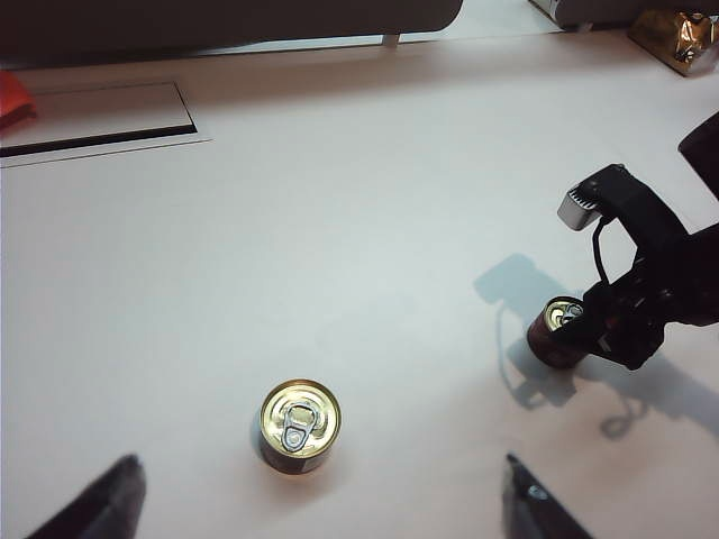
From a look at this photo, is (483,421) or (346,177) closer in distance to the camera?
(483,421)

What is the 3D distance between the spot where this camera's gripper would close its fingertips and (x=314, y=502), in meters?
0.279

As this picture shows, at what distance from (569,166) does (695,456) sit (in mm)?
366

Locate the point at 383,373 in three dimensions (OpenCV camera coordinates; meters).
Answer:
(0.012, 0.084, 0.416)

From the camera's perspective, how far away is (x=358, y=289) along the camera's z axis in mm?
465

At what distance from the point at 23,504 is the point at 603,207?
429 millimetres

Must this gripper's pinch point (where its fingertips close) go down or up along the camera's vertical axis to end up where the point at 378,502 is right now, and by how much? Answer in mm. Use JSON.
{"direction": "down", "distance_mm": 122}

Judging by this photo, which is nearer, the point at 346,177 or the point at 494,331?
the point at 494,331

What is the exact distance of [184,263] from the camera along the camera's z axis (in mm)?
444

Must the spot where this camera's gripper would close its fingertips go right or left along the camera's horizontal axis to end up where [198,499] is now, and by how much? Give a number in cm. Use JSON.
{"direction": "left", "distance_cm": 10.2}

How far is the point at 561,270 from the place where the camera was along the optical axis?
1.744ft

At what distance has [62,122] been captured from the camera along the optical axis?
1.707ft

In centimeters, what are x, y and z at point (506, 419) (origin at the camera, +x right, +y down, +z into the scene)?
(11.1, 12.0, 41.3)

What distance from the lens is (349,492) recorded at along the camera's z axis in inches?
13.94

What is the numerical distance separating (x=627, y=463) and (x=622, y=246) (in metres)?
0.258

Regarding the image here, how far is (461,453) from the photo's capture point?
1.271ft

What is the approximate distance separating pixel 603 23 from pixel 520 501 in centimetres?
104.2

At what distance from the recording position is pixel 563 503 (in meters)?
0.379

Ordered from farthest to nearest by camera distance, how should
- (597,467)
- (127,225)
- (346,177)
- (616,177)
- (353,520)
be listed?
(346,177) > (127,225) > (597,467) > (616,177) > (353,520)

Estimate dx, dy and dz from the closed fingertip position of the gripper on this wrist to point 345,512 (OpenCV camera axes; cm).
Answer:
(-0.7, 12.5, 25.1)

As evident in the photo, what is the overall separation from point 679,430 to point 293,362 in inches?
13.11

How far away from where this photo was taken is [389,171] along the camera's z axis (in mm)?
577

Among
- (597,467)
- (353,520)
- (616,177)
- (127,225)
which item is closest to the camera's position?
(353,520)

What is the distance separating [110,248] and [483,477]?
0.356 metres

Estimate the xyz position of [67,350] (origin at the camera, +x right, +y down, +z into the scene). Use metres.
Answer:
(-0.221, 0.059, 0.377)

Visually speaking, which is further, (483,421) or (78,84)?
(78,84)

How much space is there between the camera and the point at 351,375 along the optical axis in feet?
1.343
